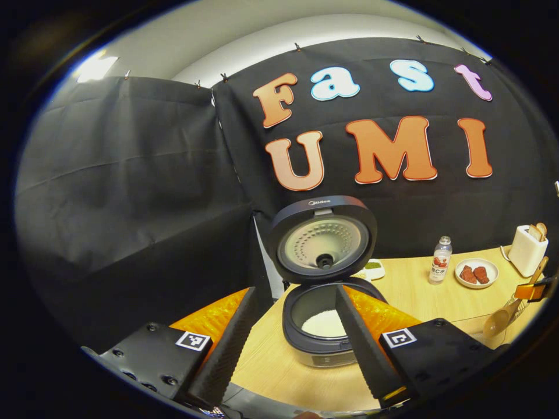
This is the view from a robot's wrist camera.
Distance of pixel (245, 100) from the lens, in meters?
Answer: 0.933 m
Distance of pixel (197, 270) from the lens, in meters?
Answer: 0.742 m
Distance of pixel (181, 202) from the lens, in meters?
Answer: 0.740 m
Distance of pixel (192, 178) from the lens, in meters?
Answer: 0.814 m
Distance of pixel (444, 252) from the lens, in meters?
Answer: 0.394 m
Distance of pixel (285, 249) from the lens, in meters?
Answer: 0.387 m
